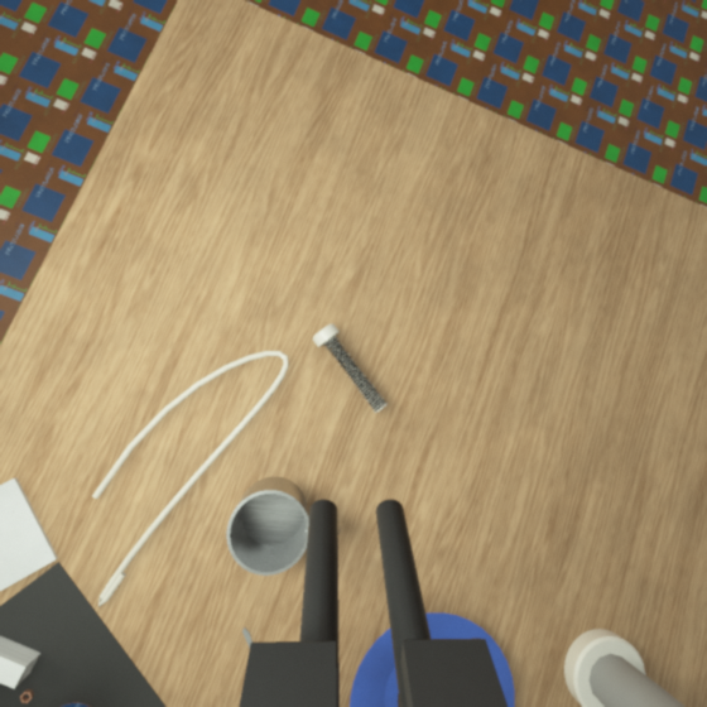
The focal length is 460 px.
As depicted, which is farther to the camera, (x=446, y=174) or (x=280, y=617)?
(x=446, y=174)

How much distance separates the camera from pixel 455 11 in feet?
4.502

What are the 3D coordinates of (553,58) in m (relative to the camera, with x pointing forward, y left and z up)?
(1.396, -0.612, 0.902)

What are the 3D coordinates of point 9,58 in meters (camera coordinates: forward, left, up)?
(1.186, 0.893, 0.766)

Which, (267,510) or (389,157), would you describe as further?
(389,157)

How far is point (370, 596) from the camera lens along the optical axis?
521mm

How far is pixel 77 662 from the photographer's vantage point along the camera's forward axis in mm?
475

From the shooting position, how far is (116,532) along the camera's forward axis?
0.495 meters

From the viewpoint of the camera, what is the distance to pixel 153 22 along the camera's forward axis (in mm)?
1248

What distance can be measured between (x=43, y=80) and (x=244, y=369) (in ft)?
3.920

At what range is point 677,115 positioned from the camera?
142.9cm

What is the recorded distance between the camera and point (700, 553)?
578mm

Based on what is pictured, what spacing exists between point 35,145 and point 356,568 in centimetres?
129.8

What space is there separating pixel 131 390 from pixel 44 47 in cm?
122.7

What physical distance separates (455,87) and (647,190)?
2.971 feet

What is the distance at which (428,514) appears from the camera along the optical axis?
0.540 meters
